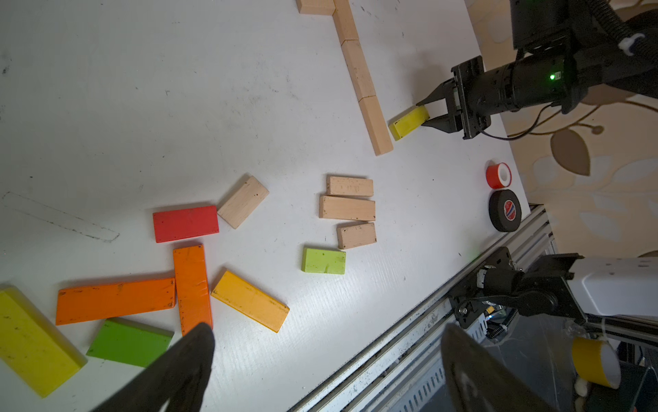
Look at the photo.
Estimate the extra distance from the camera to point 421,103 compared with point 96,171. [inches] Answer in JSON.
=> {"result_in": 7.1}
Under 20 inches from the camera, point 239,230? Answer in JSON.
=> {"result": true}
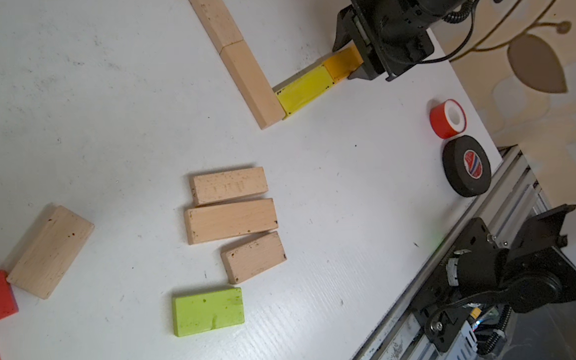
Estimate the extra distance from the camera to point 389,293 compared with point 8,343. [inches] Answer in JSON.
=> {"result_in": 7.5}
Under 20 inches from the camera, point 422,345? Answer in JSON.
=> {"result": true}
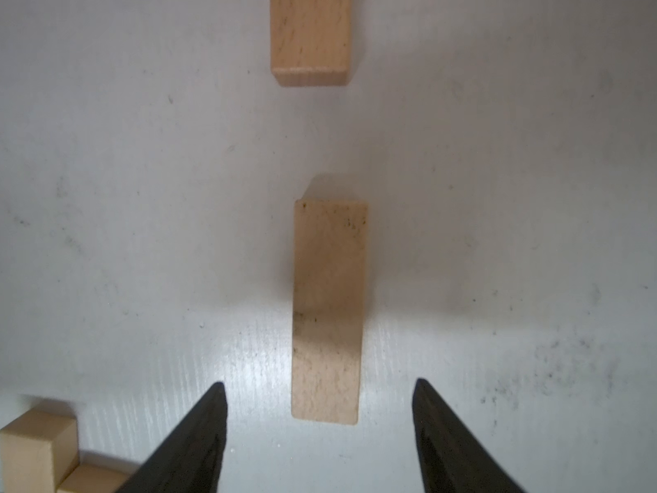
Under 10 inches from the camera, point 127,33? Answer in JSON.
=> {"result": true}
